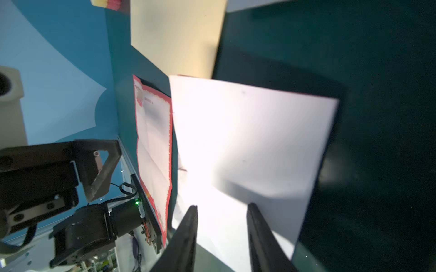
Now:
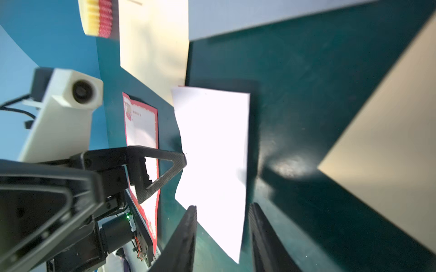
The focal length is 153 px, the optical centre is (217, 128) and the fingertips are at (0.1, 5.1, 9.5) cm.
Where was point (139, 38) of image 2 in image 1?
[152, 10]
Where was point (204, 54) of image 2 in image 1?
[247, 31]
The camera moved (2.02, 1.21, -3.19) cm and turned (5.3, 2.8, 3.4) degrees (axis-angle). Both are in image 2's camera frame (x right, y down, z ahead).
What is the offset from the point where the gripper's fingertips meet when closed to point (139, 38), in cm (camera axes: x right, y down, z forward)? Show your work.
In image 1: (152, 10)
Lens distortion: small
Without the rotation = (152, 10) rotated by (-5.3, -2.8, -3.4) degrees = (141, 33)
Disparity in y = 33 - 38 = -5 px, too small to triangulate
Depth ~ 21.4 cm
Right of the camera ~ -11.0 cm
Down from the camera ~ -11.7 cm
Offset = (right, down, depth) - fingertips = (-11.0, -11.7, 21.4) - (0.1, 5.1, 9.5) = (-11.1, -16.8, 11.9) cm
If I closed now, would that point be between the fingertips? no
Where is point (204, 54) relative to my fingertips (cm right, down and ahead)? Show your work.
In image 1: (247, 31)
Lens distortion: small
Without the rotation = (247, 31) rotated by (-5.3, -2.8, -3.4) degrees = (233, 49)
Disparity in x = 233 - 204 = 29 px
Pixels from centre = 233 - 217 = 16 px
Depth = (focal length * move right - pixels from centre * move ahead) / disparity = (153 * 2.02 - 16 * (-3.19)) / 29 = (309.06 - (-51.04)) / 29 = 360.1 / 29 = 12.4 cm
Right of the camera ~ -1.1 cm
Down from the camera ~ -5.6 cm
Offset = (right, down, depth) - fingertips = (-1.1, -5.6, 12.4) - (0.1, 5.1, 9.5) = (-1.2, -10.7, 2.9) cm
If I closed now, would that point be between the fingertips? no
